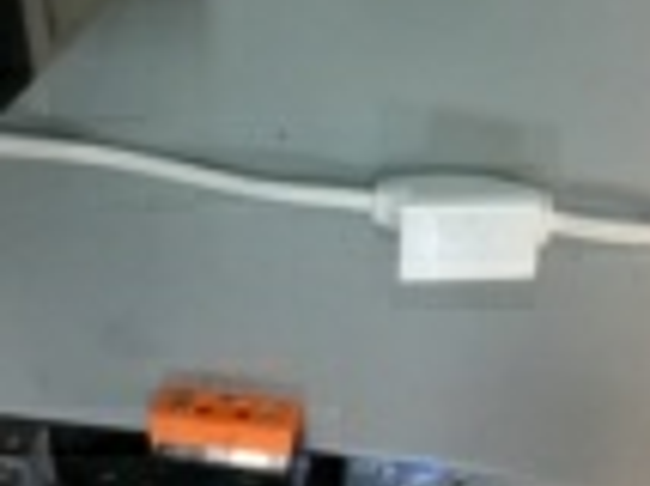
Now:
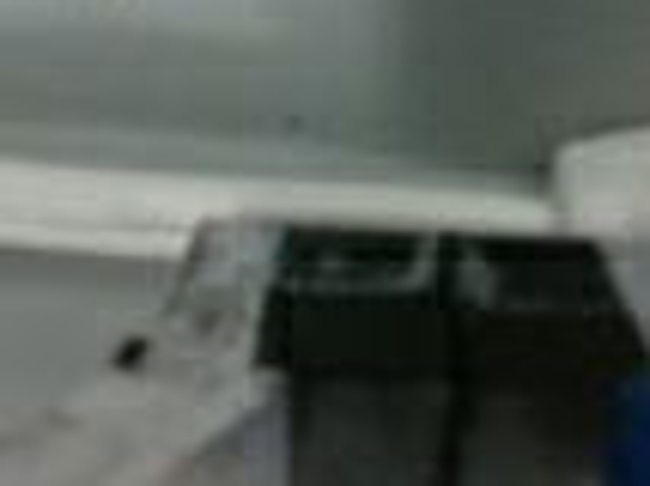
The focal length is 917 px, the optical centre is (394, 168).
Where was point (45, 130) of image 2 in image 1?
[265, 169]
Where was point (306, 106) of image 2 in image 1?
[325, 166]
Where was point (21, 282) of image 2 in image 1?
[254, 204]
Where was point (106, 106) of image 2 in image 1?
[279, 164]
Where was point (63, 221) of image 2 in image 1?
[271, 191]
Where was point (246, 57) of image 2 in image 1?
[311, 155]
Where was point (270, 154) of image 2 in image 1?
[317, 177]
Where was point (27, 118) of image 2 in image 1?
[261, 166]
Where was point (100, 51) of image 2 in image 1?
[278, 152]
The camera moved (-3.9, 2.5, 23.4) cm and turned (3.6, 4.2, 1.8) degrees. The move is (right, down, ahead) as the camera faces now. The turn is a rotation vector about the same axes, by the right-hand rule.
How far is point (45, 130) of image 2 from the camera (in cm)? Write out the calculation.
Match in image 1: (265, 169)
Lens distortion: small
Without the rotation = (265, 169) rotated by (-3.6, -4.2, -1.8) degrees = (196, 232)
Shift in x = 196 - 45 = 151 px
Pixels from centre = 196 - 394 = -198 px
Depth = (focal length * move right - pixels from centre * move ahead) / shift = (917 * (-3.9) - (-198) * 23.4) / 151 = (-3576.3 - (-4633.2)) / 151 = 1056.9 / 151 = 7.0 cm
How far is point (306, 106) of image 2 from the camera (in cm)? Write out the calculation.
Match in image 1: (325, 166)
Lens distortion: small
Without the rotation = (325, 166) rotated by (-3.6, -4.2, -1.8) degrees = (258, 227)
Shift in y = 227 - 106 = 121 px
Pixels from centre = 227 - 168 = 59 px
Depth = (focal length * move down - pixels from centre * move ahead) / shift = (917 * 2.5 - 59 * 23.4) / 121 = (2292.5 - 1380.6) / 121 = 911.9 / 121 = 7.5 cm
